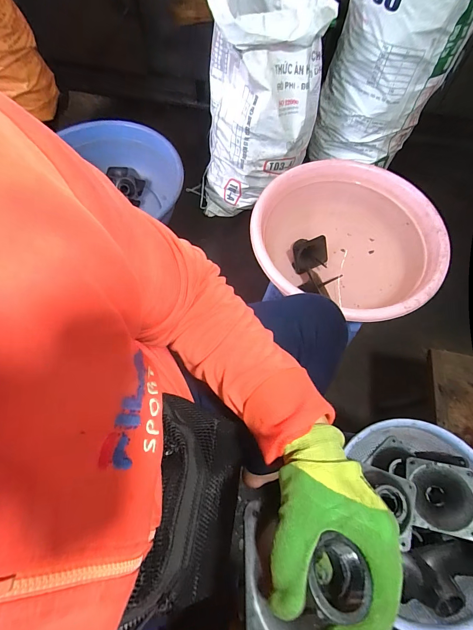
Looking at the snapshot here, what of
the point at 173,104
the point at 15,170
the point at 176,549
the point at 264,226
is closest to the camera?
the point at 15,170

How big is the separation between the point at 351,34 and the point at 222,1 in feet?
1.67

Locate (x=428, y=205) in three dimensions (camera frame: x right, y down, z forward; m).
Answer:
(0.453, -0.258, 0.749)

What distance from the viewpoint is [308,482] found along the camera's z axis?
224mm

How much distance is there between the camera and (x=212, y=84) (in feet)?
3.59

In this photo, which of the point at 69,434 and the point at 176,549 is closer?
the point at 69,434

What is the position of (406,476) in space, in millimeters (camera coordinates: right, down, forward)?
(259, 244, 484)

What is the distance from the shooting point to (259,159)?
3.800ft

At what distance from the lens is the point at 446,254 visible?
690 millimetres

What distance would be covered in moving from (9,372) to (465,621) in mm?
624

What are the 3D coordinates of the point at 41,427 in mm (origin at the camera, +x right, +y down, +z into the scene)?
(-92, 53, 152)

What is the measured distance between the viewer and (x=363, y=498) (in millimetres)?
221

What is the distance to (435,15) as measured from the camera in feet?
2.96

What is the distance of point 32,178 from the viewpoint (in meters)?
0.14

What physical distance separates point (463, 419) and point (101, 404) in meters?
0.76

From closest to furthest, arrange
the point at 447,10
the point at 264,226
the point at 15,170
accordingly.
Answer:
1. the point at 15,170
2. the point at 264,226
3. the point at 447,10

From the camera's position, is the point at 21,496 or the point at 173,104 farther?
the point at 173,104

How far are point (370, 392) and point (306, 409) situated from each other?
3.142 ft

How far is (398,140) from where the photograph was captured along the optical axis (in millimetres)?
1274

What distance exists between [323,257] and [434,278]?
0.773 feet

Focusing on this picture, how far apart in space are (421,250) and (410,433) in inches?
17.74

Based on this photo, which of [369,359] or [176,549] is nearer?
[176,549]

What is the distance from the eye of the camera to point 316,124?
1292 mm
